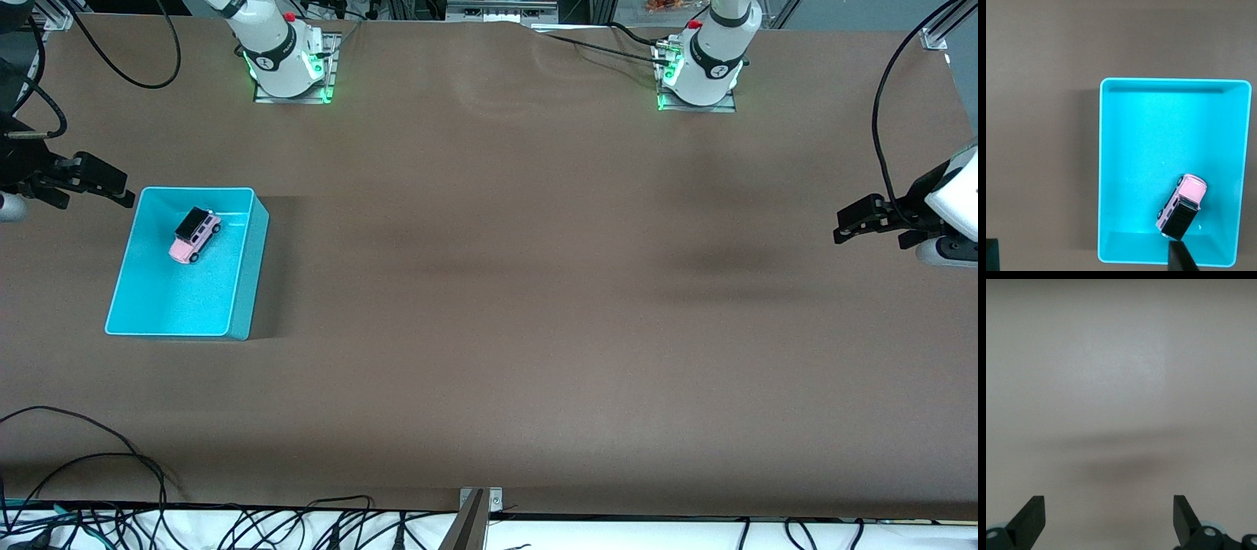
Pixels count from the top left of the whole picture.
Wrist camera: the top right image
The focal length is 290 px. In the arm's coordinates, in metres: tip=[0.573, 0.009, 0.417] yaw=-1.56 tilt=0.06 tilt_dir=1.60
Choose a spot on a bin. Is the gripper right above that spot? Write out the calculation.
Bin: at (1163, 140)
Where the gripper would land: (1111, 146)
Error right in the picture: about 0.104 m
Error up in the picture: about 0.011 m
Picture right, in the arm's axes = (cos(yaw), sin(yaw)) = (cos(-1.56), sin(-1.56)) = (0.011, -1.000)
Picture up, in the arm's axes = (-sin(yaw), cos(yaw)) = (1.000, 0.011)
Move = error right * picture right + error up * picture up = 0.104 * (0.011, -1.000) + 0.011 * (1.000, 0.011) = (0.012, -0.104) m
Goal = tip + move = (0.573, 0.009) + (0.012, -0.104) = (0.585, -0.095) m
Length of the move = sqrt(0.012^2 + (-0.104)^2) = 0.105 m
Lined up (within 0.02 m)? 0.105 >= 0.02, so no
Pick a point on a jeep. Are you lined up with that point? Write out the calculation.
Jeep: at (1182, 205)
Where the gripper would land: (1111, 146)
Error right in the picture: about 0.131 m
Error up in the picture: about -0.101 m
Picture right, in the arm's axes = (cos(yaw), sin(yaw)) = (cos(-1.56), sin(-1.56)) = (0.011, -1.000)
Picture up, in the arm's axes = (-sin(yaw), cos(yaw)) = (1.000, 0.011)
Move = error right * picture right + error up * picture up = 0.131 * (0.011, -1.000) + (-0.101) * (1.000, 0.011) = (-0.100, -0.132) m
Goal = tip + move = (0.573, 0.009) + (-0.100, -0.132) = (0.473, -0.123) m
Length of the move = sqrt((-0.100)^2 + (-0.132)^2) = 0.166 m
Lined up (within 0.02 m)? 0.166 >= 0.02, so no
